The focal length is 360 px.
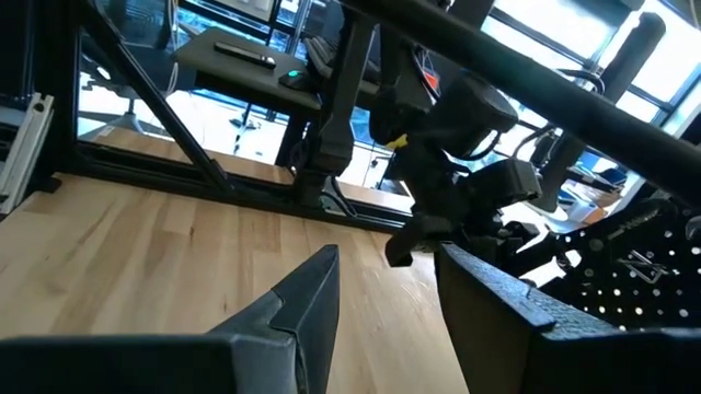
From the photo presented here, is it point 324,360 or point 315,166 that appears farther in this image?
point 315,166

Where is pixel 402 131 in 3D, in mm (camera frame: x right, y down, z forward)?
(49, -71, 382)

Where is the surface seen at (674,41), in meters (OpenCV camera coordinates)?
(3.076, -1.522, 3.416)

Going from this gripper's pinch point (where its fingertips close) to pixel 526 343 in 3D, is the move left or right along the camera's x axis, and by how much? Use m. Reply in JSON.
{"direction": "right", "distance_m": 0.018}

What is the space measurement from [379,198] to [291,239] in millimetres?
282

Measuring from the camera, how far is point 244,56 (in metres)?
0.971

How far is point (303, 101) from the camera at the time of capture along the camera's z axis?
0.879 meters

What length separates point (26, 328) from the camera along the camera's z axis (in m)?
0.303

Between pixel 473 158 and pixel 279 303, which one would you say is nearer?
pixel 279 303

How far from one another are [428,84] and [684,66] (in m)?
4.603

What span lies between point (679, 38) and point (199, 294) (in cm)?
476.7

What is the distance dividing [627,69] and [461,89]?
175.4 cm

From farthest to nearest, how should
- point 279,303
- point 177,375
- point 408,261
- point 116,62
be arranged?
point 116,62 > point 408,261 > point 279,303 > point 177,375

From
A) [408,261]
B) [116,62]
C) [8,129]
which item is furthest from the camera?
[8,129]

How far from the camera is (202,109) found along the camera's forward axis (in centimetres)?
271.1

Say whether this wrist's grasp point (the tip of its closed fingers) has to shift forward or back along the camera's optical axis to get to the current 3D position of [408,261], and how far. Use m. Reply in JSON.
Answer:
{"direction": "forward", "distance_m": 0.180}

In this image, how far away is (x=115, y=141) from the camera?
0.596 meters

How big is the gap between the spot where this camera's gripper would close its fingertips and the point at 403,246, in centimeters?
17.6

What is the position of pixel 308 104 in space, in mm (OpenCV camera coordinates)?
(-121, -231, 878)

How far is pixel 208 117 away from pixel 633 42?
2.645 meters

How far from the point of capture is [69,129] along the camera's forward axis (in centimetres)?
46.7

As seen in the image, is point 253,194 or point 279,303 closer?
point 279,303

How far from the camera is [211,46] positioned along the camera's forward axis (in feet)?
3.181

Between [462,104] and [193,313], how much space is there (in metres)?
0.348

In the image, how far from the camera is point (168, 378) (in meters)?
0.035

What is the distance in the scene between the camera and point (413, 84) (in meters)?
0.414

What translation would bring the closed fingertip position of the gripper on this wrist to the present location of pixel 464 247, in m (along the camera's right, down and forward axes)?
(0.080, 0.024, 0.189)
